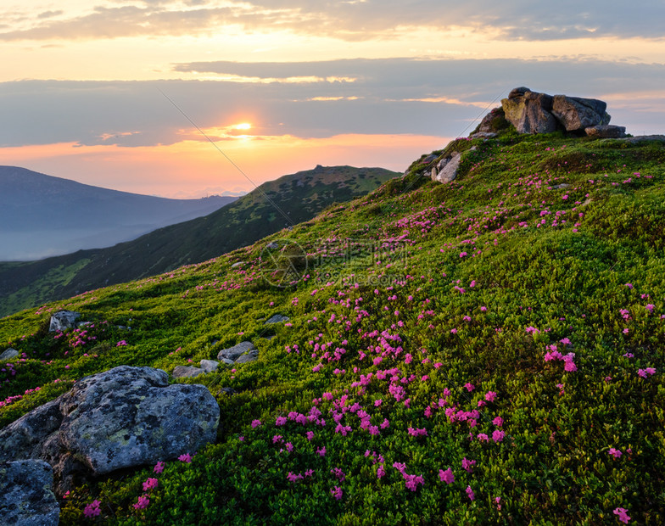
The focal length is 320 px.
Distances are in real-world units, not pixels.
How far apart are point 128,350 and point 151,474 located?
10.7m

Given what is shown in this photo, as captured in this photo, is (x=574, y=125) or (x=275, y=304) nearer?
(x=275, y=304)

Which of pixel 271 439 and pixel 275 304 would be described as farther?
pixel 275 304

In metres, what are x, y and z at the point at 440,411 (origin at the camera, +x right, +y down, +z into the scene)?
(2.65, 3.65, 7.82)

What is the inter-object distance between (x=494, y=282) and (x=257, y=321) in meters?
10.9

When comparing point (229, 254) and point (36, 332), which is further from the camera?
point (229, 254)

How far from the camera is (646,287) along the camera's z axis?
370 inches

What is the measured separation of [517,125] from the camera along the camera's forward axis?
38.9 meters

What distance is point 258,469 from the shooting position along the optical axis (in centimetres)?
668

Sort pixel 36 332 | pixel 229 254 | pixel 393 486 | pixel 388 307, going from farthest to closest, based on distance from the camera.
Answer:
1. pixel 229 254
2. pixel 36 332
3. pixel 388 307
4. pixel 393 486

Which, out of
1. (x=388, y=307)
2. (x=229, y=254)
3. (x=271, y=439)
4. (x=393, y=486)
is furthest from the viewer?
(x=229, y=254)

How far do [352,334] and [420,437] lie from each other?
5.02 m

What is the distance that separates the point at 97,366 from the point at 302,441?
39.1ft

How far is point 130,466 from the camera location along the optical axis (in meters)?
6.68

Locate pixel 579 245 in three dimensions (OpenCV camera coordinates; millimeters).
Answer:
(9498, -668, 12250)

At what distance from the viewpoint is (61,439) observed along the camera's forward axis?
6918mm

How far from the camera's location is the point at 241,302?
20047 millimetres

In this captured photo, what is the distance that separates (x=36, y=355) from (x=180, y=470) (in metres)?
15.0

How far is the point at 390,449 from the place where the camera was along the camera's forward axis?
23.5 feet

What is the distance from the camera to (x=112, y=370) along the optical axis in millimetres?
8391

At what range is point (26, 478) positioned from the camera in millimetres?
5480

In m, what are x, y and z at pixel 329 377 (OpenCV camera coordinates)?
(-0.10, 3.67, 10.26)

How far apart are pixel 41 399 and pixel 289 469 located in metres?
9.36
